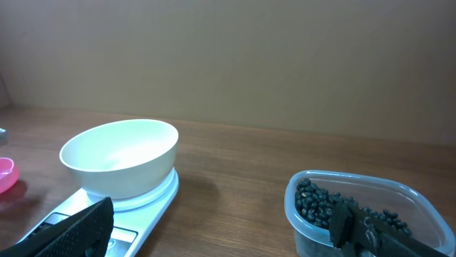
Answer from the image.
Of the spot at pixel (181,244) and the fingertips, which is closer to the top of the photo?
The fingertips

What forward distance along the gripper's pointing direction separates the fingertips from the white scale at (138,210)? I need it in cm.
17.3 cm

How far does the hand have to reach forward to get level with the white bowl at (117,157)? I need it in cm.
27.2 cm

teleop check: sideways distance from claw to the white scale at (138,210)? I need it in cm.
12.4 cm left

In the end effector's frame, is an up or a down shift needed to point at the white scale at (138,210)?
Down

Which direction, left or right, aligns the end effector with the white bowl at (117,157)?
Left

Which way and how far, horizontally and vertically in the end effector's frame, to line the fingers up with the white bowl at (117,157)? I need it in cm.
19.1 cm left, then 14.3 cm down

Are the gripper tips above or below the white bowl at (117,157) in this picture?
Below

